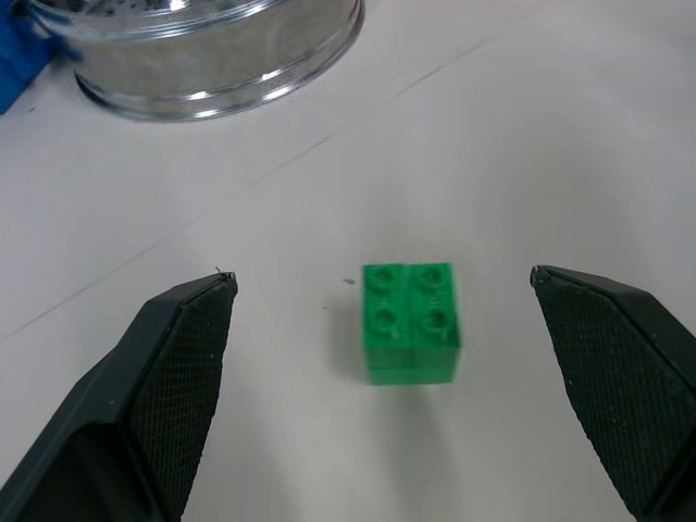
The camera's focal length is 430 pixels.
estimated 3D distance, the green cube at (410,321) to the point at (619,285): 68 millimeters
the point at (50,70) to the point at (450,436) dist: 405 millimeters
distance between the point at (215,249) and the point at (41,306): 92 millimeters
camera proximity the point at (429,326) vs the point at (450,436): the point at (429,326)
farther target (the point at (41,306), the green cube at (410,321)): the point at (41,306)
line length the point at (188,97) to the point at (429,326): 232 millimeters
